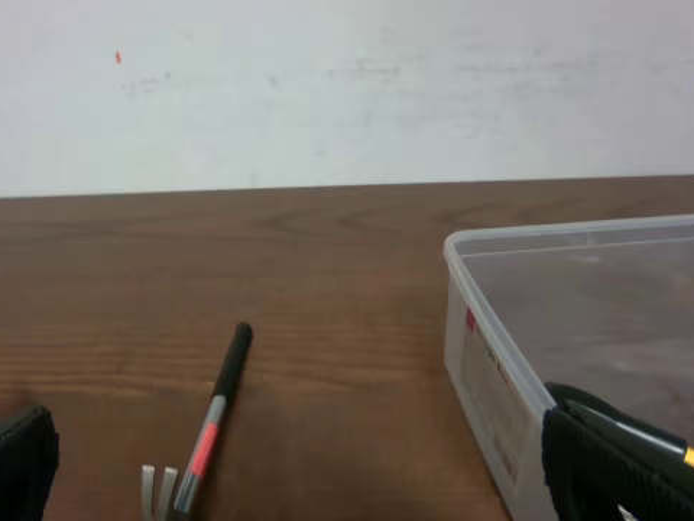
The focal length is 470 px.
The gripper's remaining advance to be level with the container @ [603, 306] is 9.2 inches.
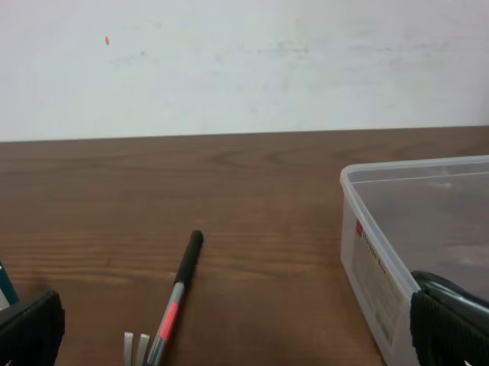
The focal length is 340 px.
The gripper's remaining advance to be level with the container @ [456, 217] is 9.2 inches.
